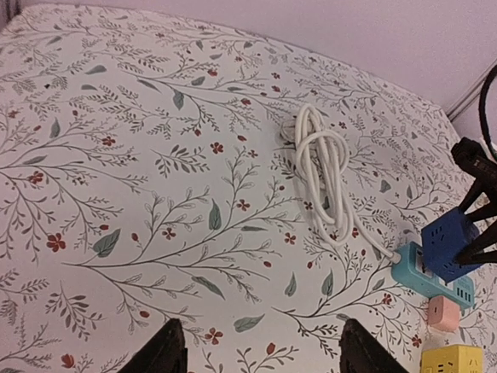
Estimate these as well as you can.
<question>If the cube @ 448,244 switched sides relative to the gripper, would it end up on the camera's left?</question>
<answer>yes</answer>
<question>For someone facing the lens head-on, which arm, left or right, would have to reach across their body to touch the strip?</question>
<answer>right</answer>
